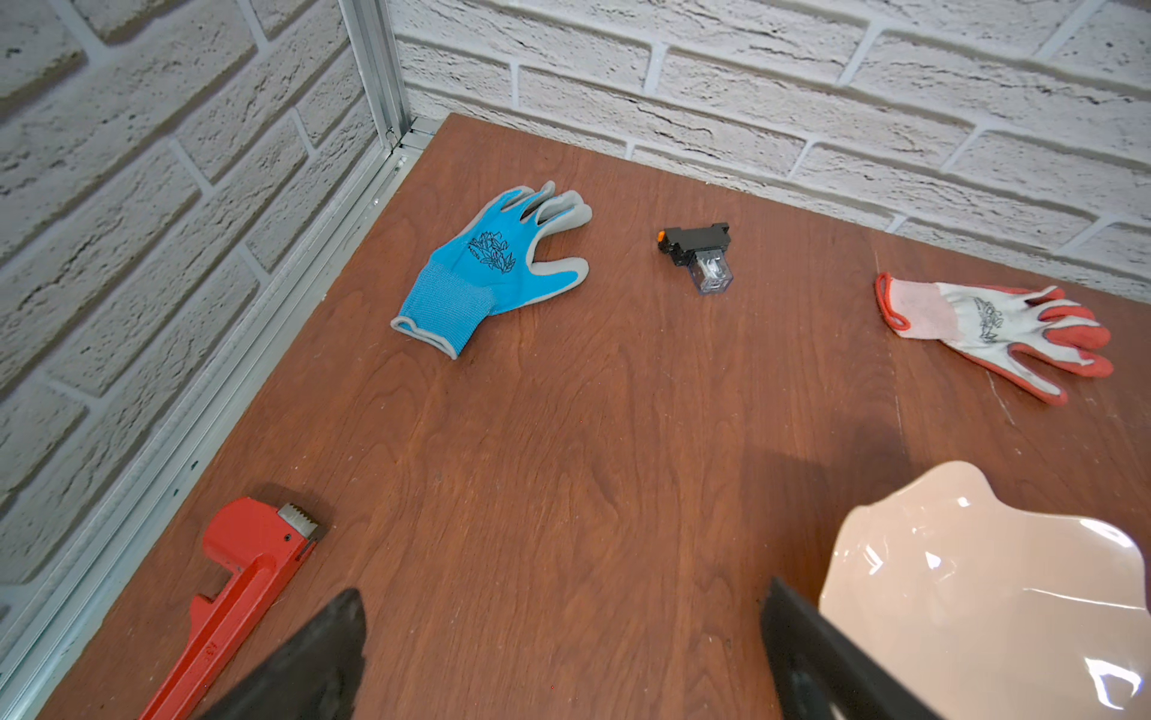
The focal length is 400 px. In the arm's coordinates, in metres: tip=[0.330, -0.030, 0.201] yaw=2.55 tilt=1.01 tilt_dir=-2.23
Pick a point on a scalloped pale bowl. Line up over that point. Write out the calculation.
Scalloped pale bowl: at (993, 601)
Where the gripper would land: (533, 614)
Error right in the image ~ 0.320 m
Error up in the image ~ 0.008 m
Image right, in the arm's axes = (cos(yaw), sin(yaw)) = (cos(2.55), sin(2.55)) = (-0.830, 0.558)
Image up, in the arm's axes = (-sin(yaw), cos(yaw)) = (-0.558, -0.830)
Move = error right * image right + error up * image up = 0.320 * (-0.830, 0.558) + 0.008 * (-0.558, -0.830) = (-0.270, 0.172) m
Goal = tip + move = (0.330, -0.030) + (-0.270, 0.172) = (0.060, 0.142) m
Distance to move = sqrt((-0.270)**2 + 0.172**2) = 0.320 m
Lined up before the move (within 0.02 m)? 0.320 >= 0.02, so no
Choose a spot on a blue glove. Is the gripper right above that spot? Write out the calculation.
Blue glove: at (481, 278)
Where the gripper would land: (533, 614)
Error right in the image ~ -0.059 m
Error up in the image ~ 0.248 m
Image right, in the arm's axes = (cos(yaw), sin(yaw)) = (cos(2.55), sin(2.55)) = (-0.830, 0.558)
Image up, in the arm's axes = (-sin(yaw), cos(yaw)) = (-0.558, -0.830)
Move = error right * image right + error up * image up = -0.059 * (-0.830, 0.558) + 0.248 * (-0.558, -0.830) = (-0.089, -0.239) m
Goal = tip + move = (0.330, -0.030) + (-0.089, -0.239) = (0.241, -0.269) m
Distance to move = sqrt((-0.089)**2 + (-0.239)**2) = 0.255 m
Lined up (within 0.02 m)? 0.255 >= 0.02, so no
